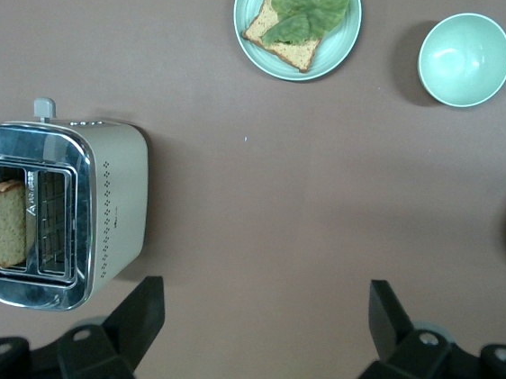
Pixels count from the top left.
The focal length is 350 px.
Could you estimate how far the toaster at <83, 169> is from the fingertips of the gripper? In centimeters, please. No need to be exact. The gap is 37 cm.
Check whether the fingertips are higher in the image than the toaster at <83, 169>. No.
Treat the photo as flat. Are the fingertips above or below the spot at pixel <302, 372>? The fingertips appear above the spot at pixel <302, 372> in the photo.
